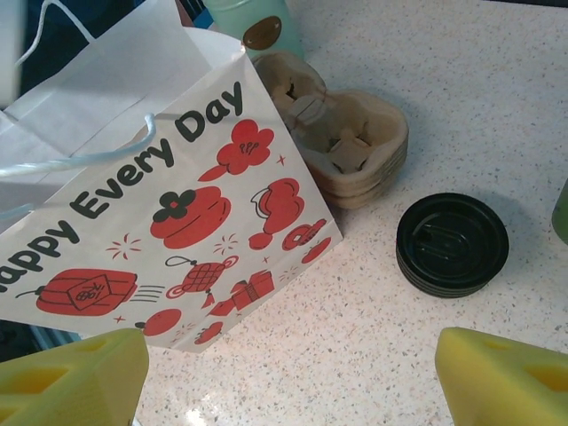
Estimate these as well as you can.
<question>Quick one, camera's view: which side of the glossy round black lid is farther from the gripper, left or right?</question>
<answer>right</answer>
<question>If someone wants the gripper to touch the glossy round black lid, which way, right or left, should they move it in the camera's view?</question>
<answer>right</answer>
